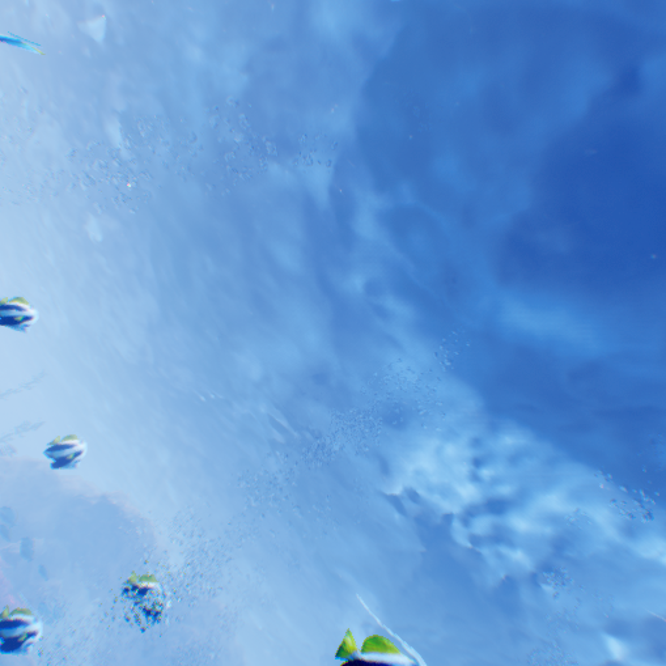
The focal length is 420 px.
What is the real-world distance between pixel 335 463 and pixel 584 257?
11251 mm

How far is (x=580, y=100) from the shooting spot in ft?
24.2

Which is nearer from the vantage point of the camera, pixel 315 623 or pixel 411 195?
pixel 411 195

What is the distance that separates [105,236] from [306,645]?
1068 inches

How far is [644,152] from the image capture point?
23.1ft

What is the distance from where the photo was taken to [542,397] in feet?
31.4

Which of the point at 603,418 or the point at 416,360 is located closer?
the point at 603,418

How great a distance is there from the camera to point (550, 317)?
886cm

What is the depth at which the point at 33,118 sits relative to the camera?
2270 centimetres

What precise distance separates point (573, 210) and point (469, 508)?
28.4ft

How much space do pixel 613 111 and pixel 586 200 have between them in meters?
1.39

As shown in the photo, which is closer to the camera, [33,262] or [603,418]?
[603,418]

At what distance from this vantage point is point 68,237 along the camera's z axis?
2592 cm

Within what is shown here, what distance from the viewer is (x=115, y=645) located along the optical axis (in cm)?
2222

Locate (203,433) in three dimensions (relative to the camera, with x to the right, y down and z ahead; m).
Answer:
(-7.40, 5.82, 23.52)

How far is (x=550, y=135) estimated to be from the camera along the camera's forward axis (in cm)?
781

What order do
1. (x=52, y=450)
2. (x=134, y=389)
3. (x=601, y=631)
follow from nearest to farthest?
(x=52, y=450) < (x=601, y=631) < (x=134, y=389)

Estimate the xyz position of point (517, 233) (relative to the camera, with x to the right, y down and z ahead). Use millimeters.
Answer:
(3770, -2000, 8739)

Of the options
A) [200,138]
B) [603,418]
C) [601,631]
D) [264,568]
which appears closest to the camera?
[603,418]

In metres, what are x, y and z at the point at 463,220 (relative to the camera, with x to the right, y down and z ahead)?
(2.87, -2.43, 9.38)

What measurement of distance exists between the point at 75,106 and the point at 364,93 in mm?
15970

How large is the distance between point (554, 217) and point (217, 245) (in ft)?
37.8

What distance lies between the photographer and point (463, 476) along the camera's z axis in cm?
1195
